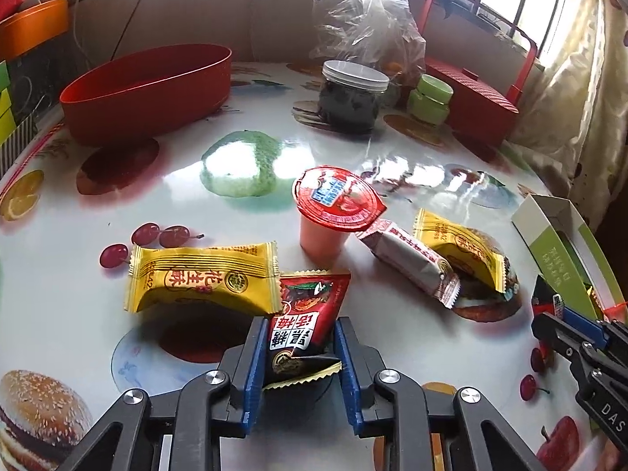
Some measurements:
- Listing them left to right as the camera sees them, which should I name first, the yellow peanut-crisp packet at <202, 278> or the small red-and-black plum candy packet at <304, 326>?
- The yellow peanut-crisp packet
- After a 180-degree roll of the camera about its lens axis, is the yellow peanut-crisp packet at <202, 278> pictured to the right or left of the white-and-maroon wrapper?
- Right
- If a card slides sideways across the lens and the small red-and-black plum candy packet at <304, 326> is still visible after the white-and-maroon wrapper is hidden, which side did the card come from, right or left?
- Right
